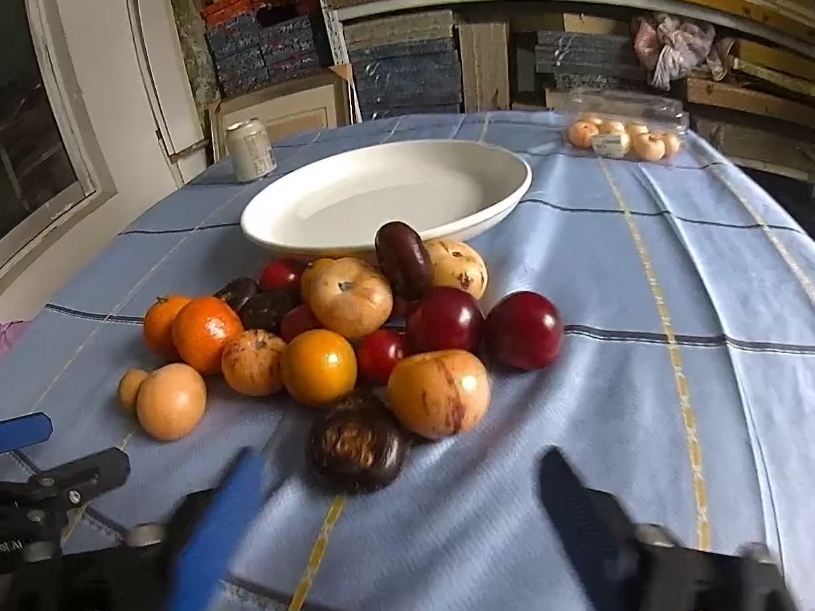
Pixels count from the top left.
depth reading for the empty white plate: 15.1 inches
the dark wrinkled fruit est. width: 1.5 inches
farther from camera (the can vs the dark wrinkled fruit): The can
